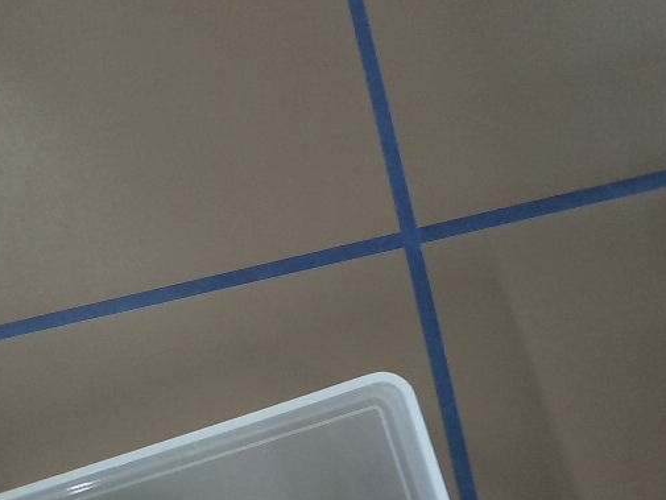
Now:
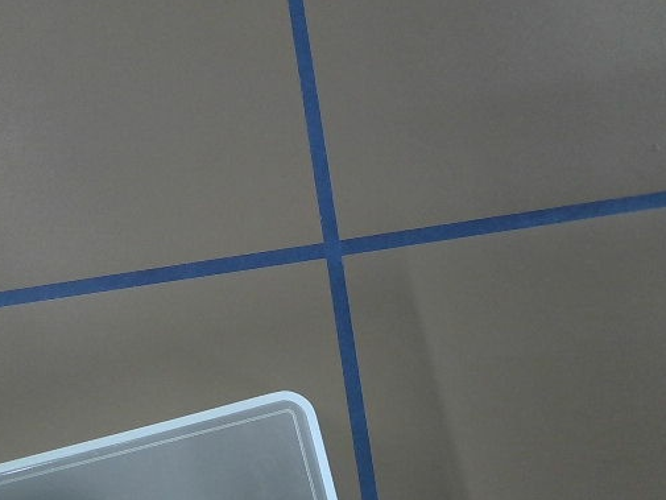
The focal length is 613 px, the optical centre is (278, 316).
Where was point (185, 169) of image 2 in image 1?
[253, 171]
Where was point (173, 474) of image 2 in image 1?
[259, 479]
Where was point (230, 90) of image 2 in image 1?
[293, 90]
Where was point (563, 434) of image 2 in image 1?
out of view
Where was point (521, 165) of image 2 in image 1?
[603, 135]
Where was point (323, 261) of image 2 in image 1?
[402, 251]
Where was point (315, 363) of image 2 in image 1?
[400, 356]
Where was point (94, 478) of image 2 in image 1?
[178, 487]
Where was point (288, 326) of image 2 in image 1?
[368, 319]
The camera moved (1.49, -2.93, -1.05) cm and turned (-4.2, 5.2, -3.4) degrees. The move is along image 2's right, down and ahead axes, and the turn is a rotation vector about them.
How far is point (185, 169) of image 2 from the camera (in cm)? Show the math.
In image 1: (253, 171)
Lens distortion: small
Corrected for the turn = (253, 171) rotated by (4.2, -5.2, 3.4) degrees = (206, 118)
Parallax in y = 118 − 169 = -51 px
Pixels from centre = 118 − 316 = -198 px
Depth = (focal length × move down − pixels from centre × move ahead) / parallax = (613 × (-2.93) − (-198) × (-1.05)) / (-51) = (-1796.09 − 207.9) / (-51) = -2003.99 / (-51) = 39.3 cm
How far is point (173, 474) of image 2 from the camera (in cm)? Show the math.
In image 1: (259, 479)
Lens distortion: small
Corrected for the turn = (259, 479) rotated by (4.2, -5.2, 3.4) degrees = (196, 430)
Parallax in y = 430 − 474 = -44 px
Pixels from centre = 430 − 316 = 114 px
Depth = (focal length × move down − pixels from centre × move ahead) / parallax = (613 × (-2.93) − 114 × (-1.05)) / (-44) = (-1796.09 − (-119.7)) / (-44) = -1676.39 / (-44) = 38.1 cm
